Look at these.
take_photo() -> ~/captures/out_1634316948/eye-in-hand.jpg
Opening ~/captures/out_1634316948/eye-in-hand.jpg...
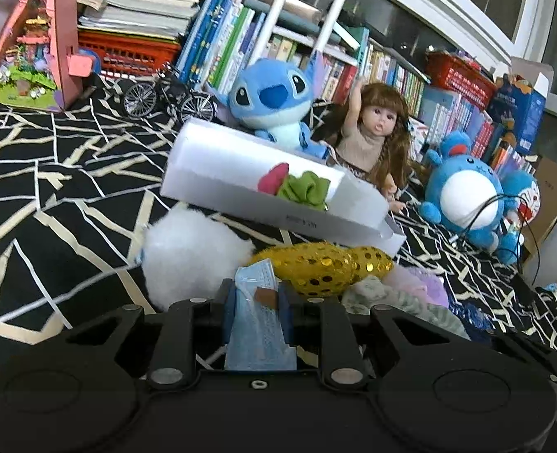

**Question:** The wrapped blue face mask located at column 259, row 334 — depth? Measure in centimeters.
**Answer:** about 12.7cm

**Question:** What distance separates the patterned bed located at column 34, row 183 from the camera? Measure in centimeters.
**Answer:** about 21.2cm

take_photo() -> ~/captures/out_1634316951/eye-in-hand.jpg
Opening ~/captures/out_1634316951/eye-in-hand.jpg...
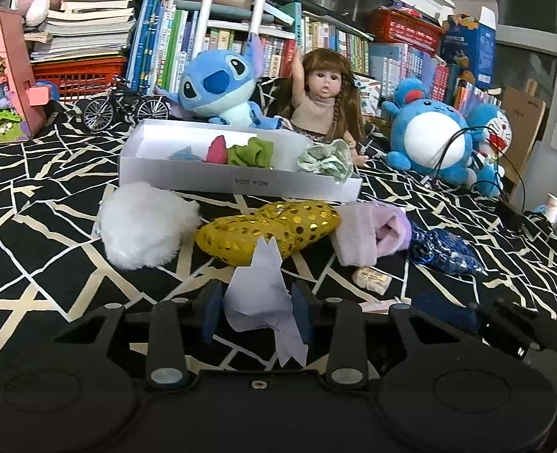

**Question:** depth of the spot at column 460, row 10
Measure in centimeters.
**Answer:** about 69.7cm

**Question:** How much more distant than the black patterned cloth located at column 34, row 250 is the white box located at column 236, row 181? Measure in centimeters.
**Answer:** about 15.8cm

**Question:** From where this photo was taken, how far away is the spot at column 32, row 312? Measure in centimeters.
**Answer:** about 13.8cm

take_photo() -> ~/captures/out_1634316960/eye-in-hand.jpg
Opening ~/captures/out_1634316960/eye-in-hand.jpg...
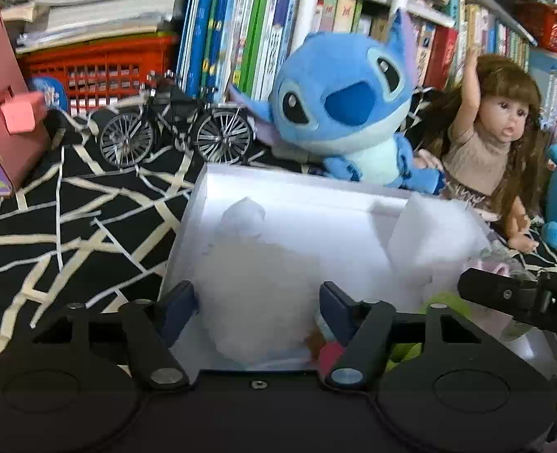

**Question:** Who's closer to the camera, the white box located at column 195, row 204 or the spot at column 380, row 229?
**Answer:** the white box located at column 195, row 204

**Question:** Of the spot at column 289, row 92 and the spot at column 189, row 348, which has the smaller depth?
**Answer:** the spot at column 189, row 348

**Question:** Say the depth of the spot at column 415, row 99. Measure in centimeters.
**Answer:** about 35.7cm

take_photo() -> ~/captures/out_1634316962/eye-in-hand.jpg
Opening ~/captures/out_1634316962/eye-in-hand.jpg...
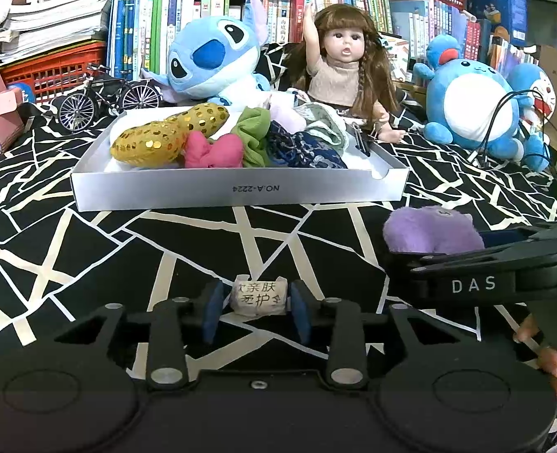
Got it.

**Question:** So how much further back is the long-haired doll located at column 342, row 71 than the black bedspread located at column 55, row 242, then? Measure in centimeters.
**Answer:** about 27.0cm

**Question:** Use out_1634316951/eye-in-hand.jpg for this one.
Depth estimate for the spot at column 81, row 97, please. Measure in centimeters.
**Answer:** about 47.8cm

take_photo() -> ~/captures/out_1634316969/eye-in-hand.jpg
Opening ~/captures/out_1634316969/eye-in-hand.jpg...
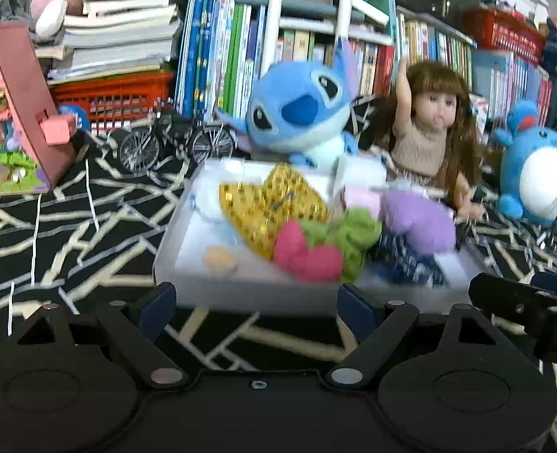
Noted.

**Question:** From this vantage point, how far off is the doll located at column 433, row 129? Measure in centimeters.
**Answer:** about 40.9cm

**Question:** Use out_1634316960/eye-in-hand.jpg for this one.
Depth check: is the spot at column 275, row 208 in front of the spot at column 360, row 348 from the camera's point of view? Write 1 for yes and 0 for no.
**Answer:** 0

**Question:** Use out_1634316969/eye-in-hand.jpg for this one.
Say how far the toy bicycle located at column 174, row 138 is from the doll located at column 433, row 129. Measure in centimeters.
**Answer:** about 39.0cm

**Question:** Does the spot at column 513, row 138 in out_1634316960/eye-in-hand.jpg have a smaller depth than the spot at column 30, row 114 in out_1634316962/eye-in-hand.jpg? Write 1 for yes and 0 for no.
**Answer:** 1

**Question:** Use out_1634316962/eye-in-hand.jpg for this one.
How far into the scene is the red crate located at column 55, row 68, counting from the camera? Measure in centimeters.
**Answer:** about 36.2cm

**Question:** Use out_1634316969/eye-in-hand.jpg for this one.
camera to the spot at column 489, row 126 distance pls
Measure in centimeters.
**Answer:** about 51.0cm

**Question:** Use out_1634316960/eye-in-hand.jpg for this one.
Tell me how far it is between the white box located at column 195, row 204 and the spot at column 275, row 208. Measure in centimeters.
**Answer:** about 7.9cm

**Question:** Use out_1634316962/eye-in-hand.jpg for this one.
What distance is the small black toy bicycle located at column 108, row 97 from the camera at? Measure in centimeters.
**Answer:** about 41.2cm

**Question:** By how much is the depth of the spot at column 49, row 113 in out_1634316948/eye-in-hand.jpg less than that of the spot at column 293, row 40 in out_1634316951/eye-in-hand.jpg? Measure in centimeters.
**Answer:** 24.5cm

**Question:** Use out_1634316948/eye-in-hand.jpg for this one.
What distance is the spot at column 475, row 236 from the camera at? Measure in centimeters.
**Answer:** about 59.1cm

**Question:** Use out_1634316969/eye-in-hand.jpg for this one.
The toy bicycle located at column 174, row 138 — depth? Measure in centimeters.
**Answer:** about 41.8cm

